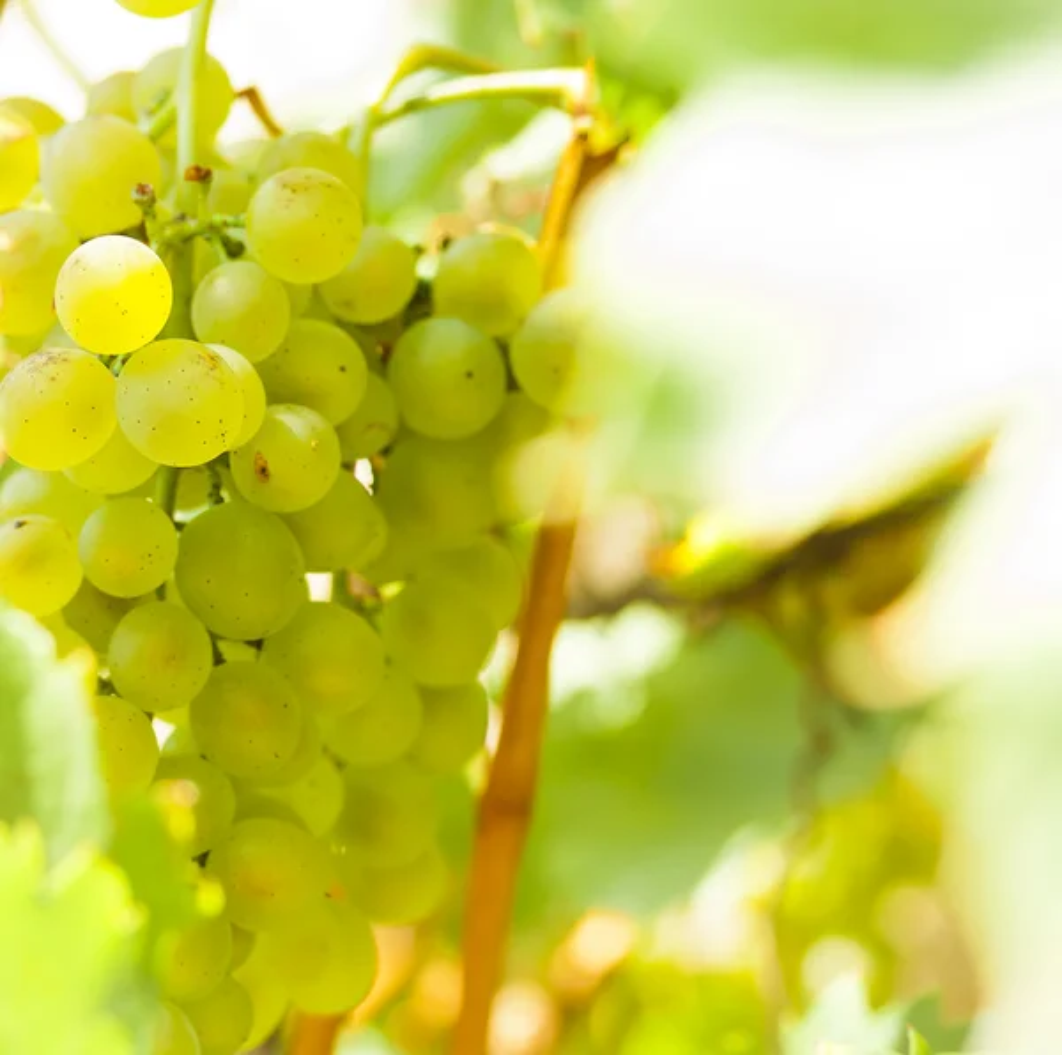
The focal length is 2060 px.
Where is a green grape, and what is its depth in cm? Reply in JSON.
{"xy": [239, 570], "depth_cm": 23.5}
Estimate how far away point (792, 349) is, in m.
0.17
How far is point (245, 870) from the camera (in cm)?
23.1
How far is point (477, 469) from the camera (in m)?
0.27
